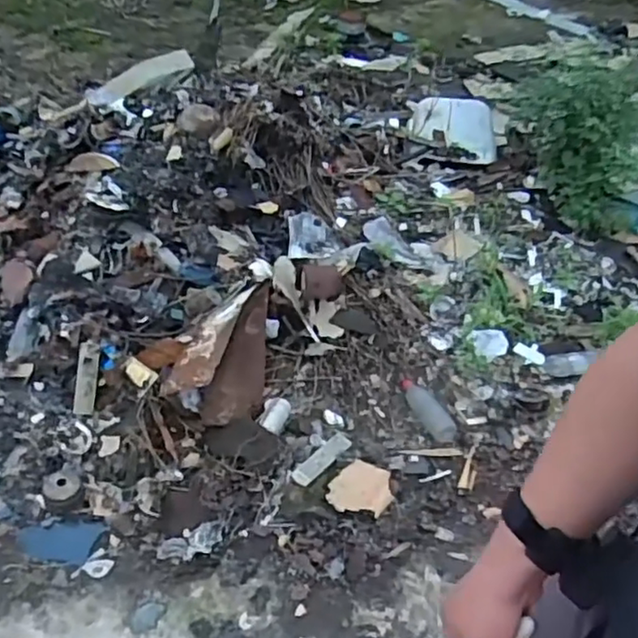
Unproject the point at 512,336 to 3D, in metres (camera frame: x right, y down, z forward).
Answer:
(0.640, 0.056, 2.097)

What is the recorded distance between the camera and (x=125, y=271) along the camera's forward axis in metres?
2.023

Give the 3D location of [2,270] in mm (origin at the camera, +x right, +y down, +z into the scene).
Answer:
(-1078, -165, 2156)

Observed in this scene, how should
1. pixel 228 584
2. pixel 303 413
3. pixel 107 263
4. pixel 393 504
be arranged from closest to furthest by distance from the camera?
pixel 228 584 → pixel 393 504 → pixel 303 413 → pixel 107 263

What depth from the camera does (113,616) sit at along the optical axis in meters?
1.414

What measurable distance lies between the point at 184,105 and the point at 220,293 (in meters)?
1.062

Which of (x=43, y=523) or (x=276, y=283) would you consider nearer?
(x=43, y=523)

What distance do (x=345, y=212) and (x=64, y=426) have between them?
4.347 ft

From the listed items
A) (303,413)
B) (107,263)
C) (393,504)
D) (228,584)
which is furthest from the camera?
(107,263)

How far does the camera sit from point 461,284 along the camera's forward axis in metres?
2.293

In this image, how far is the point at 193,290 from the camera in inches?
79.25

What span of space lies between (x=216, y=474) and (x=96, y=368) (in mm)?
471

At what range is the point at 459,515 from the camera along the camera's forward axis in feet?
5.334

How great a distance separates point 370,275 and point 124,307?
2.890 feet

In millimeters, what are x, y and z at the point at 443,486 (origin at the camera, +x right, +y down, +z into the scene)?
(329, 442, 1672)

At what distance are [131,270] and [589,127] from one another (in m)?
1.872

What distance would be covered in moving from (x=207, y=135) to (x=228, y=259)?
1.967ft

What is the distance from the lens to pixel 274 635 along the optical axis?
4.588ft

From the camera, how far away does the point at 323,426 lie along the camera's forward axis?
179.9cm

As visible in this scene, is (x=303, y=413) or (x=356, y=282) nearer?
(x=303, y=413)

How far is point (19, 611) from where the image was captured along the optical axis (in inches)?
55.90

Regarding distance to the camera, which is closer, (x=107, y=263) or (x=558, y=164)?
(x=107, y=263)

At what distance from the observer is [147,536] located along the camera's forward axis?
1544 millimetres
